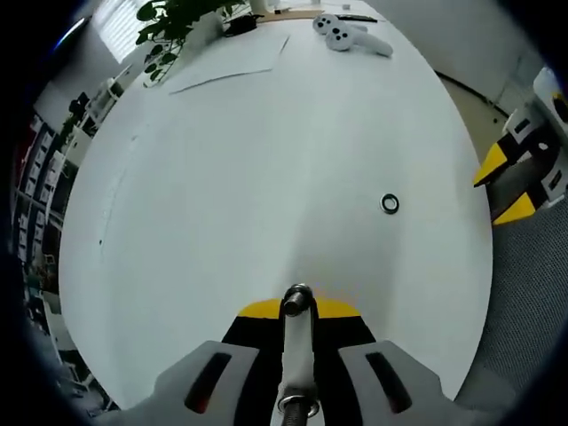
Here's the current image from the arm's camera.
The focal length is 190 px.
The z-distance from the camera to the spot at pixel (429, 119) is 182 millimetres.
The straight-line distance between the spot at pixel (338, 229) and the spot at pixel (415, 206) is 82 millimetres.
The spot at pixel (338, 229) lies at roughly 160 millimetres from the camera.
